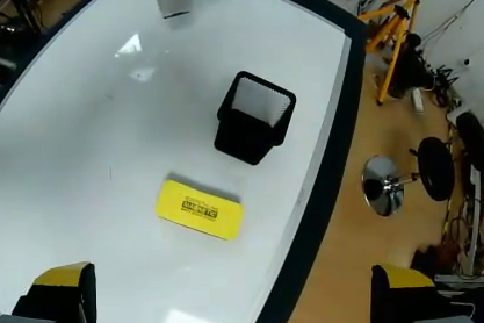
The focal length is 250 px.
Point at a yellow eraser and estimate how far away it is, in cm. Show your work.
Location: (202, 212)
Endpoints: (159, 196), (240, 224)
Size in pixels = sqrt((240 - 159)**2 + (224 - 196)**2) = 86 px
True size ~ 10.9 cm
Depth = focal length * true size / size in pixels = 250 * 10.9 / 86 = 31.7 cm
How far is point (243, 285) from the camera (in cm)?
30.7
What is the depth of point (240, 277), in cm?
31.0
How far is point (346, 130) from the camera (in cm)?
41.2
